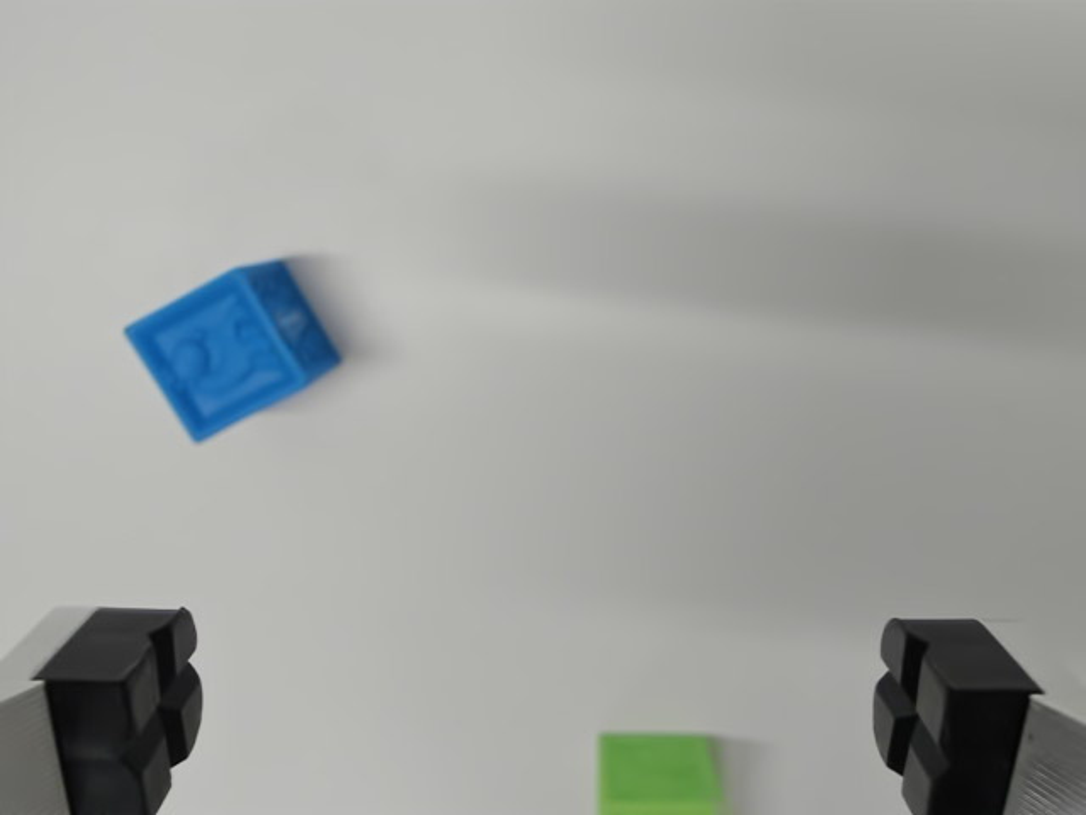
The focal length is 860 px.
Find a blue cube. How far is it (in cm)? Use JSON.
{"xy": [243, 340], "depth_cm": 34.8}
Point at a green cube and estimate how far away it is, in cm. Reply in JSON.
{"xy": [650, 773], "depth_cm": 40.5}
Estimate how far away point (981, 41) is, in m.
0.363
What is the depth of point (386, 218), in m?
0.384
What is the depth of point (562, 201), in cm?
38.1
